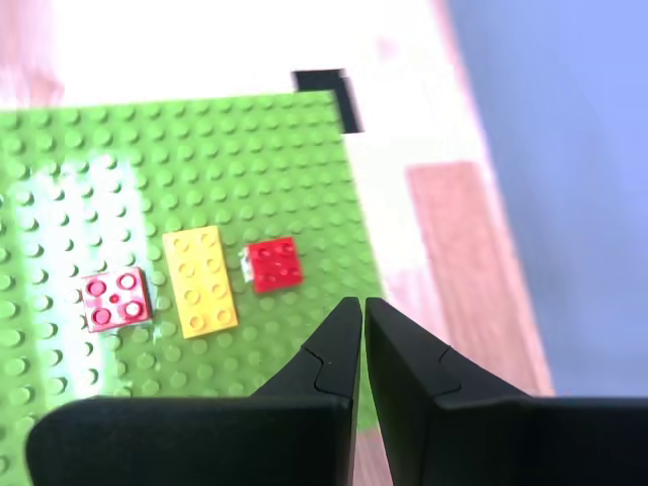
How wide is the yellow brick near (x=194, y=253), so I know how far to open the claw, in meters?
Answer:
0.032 meters.
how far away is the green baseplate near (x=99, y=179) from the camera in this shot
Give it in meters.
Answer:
0.253 meters.
